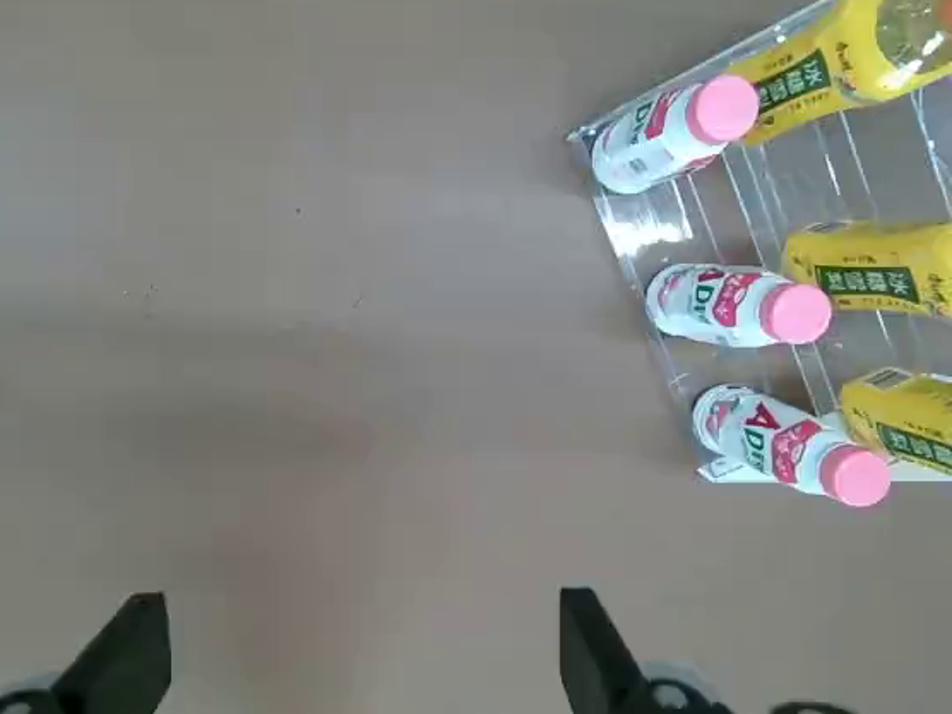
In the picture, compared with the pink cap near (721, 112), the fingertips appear lower.
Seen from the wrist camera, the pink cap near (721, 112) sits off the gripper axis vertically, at 0.18 meters up.
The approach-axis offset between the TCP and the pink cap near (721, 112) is 0.28 meters.
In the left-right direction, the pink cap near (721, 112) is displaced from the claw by 0.20 meters right.
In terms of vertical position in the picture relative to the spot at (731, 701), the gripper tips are further up.
